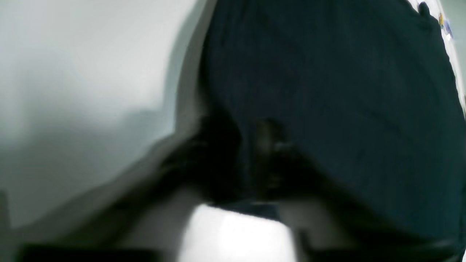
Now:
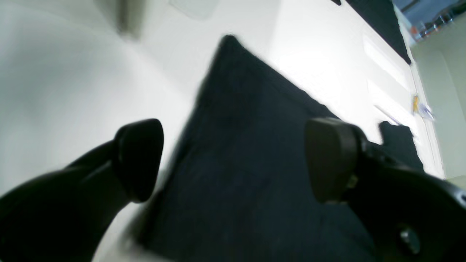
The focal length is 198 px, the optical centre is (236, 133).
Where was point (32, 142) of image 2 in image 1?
out of view
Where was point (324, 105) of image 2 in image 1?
out of view
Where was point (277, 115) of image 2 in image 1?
out of view
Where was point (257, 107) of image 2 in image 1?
out of view
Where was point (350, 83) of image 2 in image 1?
out of view
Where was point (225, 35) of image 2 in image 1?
out of view
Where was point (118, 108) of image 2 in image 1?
out of view
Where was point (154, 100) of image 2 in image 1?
out of view
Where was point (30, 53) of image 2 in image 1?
out of view
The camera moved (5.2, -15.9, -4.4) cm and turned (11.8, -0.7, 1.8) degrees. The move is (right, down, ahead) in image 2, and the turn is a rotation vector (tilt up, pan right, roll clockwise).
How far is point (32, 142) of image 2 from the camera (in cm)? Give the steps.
In image 1: out of view, so can't triangulate
Depth by eye ≈ 17.2 cm
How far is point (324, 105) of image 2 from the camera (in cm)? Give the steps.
In image 1: out of view, so can't triangulate
Depth by eye ≈ 44.6 cm
